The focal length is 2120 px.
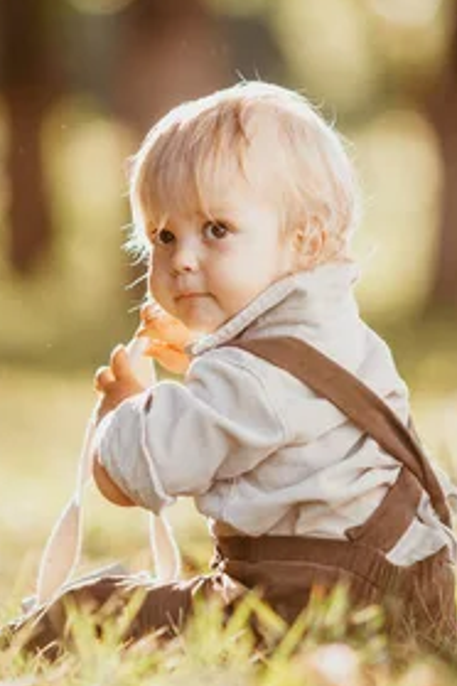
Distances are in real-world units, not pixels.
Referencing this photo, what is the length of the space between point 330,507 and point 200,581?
0.29 m

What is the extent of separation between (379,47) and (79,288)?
833cm

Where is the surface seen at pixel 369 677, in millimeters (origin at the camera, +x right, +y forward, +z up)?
(221, 3358, -522)

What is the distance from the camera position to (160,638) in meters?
3.82

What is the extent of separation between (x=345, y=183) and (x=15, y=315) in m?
12.6

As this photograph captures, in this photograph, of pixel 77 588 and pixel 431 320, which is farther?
pixel 431 320

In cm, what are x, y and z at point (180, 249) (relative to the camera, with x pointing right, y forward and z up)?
(-9, 382, 17)

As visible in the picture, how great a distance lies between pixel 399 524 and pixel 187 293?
1.85 feet

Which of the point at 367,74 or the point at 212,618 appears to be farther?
the point at 367,74

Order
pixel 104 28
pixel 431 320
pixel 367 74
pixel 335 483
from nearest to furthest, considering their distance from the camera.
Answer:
pixel 335 483 < pixel 431 320 < pixel 367 74 < pixel 104 28

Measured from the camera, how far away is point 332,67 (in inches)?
1411

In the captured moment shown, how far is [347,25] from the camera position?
89.4 feet

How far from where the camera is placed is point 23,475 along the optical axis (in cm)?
825

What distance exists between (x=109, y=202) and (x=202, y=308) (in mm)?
19288

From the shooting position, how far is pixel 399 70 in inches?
975

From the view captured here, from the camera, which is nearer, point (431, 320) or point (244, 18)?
point (431, 320)

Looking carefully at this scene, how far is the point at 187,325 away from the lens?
3.93m

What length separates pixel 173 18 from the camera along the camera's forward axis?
601 inches

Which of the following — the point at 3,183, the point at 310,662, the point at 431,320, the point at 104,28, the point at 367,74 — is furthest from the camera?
the point at 104,28

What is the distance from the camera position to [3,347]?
14.2m

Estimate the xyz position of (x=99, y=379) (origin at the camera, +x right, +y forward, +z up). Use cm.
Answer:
(-24, 394, -7)

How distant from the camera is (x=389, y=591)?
3.76 m

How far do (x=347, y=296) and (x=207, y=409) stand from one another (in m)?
0.41
